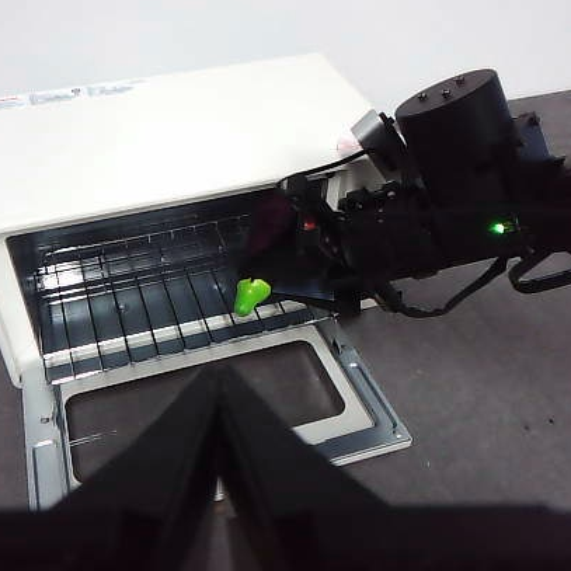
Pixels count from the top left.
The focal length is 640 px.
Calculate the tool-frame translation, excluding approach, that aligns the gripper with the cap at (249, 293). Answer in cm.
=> right: 2.5 / down: 13.7
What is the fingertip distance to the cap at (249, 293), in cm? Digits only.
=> 39.2
